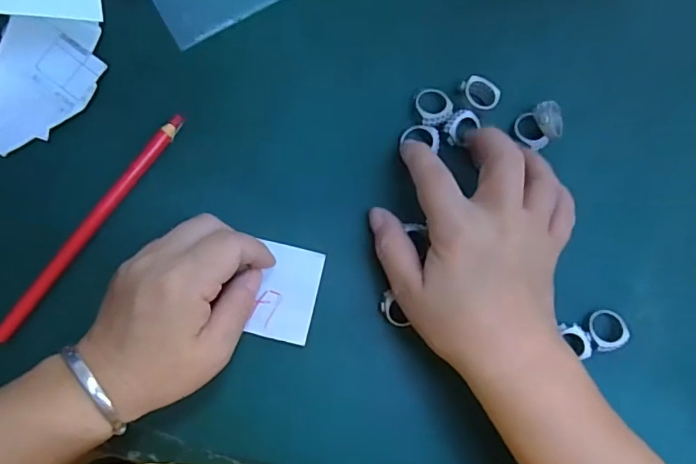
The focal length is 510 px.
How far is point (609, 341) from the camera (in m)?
0.318
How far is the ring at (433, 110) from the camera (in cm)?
32.2
